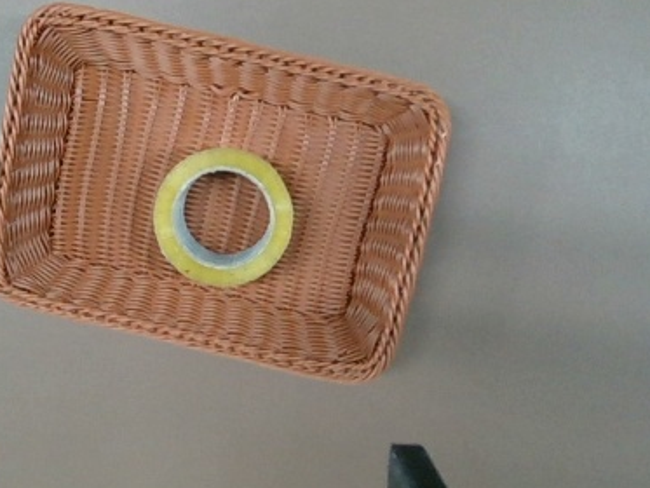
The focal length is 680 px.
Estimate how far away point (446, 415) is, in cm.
60.9
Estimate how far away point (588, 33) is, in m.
0.563
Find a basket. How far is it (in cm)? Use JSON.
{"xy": [117, 96], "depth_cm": 58.5}
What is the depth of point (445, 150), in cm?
52.5
